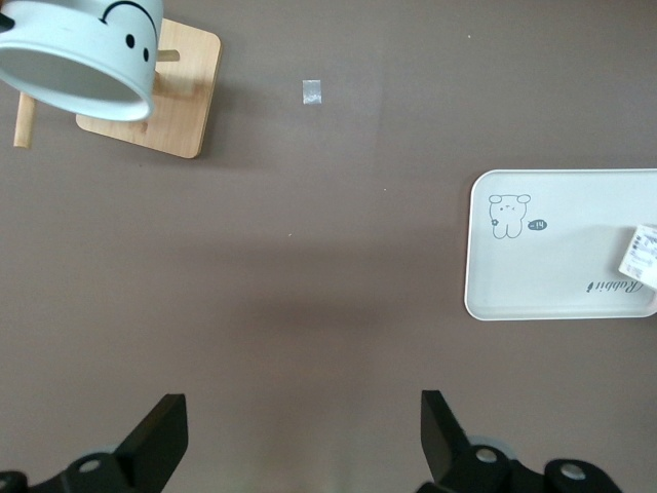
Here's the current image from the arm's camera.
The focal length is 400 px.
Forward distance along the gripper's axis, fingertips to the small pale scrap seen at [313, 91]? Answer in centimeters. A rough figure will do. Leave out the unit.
38
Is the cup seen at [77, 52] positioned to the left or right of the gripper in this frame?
left
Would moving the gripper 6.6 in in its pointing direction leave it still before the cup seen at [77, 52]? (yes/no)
No.
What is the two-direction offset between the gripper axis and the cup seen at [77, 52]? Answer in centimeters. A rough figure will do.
14 to the left, then 17 up
